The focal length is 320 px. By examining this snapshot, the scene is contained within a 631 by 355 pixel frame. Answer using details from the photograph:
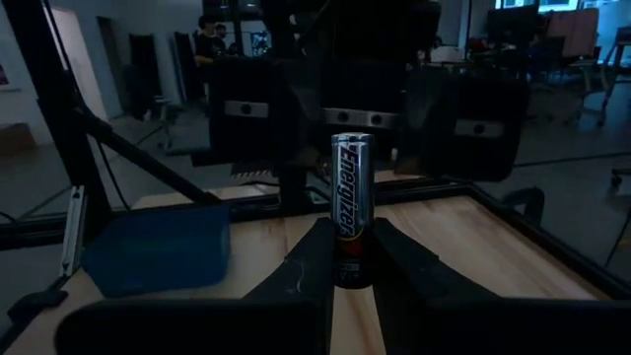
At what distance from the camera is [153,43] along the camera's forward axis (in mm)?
4505

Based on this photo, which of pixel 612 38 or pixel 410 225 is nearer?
pixel 410 225

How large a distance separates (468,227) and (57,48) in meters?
0.726

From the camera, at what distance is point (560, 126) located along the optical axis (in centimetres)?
397.6

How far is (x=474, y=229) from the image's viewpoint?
1.811 ft

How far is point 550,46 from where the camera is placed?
4.060 m

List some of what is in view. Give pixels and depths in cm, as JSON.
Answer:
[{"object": "battery", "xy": [350, 209], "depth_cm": 10.1}]

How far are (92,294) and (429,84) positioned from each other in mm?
524

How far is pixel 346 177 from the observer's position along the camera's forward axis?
0.337 feet

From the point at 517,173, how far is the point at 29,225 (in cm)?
322.5

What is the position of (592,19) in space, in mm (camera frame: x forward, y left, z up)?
(3924, -3396, 1994)

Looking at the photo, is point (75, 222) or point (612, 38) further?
point (612, 38)

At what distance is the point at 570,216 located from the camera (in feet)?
6.909

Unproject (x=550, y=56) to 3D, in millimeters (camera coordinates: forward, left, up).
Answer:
(4099, -3016, 1599)

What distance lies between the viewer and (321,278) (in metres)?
0.066

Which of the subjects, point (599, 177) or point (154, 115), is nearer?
point (599, 177)

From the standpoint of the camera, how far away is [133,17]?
445.7cm

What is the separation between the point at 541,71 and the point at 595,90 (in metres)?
0.713
